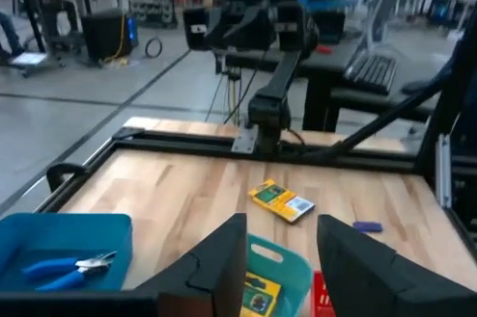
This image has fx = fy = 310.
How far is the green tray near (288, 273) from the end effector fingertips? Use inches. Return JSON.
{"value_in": 12.9}
